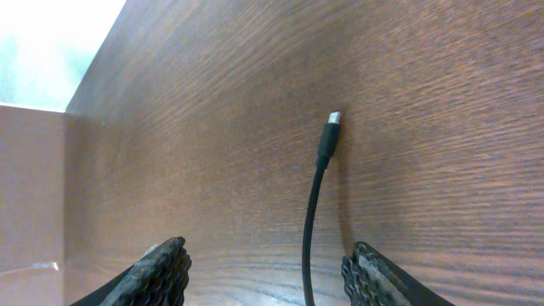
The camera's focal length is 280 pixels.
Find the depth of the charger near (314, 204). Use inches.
around 6.2 in

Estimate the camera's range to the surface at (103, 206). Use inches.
around 18.6 in

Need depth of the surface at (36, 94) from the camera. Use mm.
around 675 mm

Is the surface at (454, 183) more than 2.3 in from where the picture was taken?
yes

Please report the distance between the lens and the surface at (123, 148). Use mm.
around 415 mm

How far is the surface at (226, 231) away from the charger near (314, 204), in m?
around 0.097 m

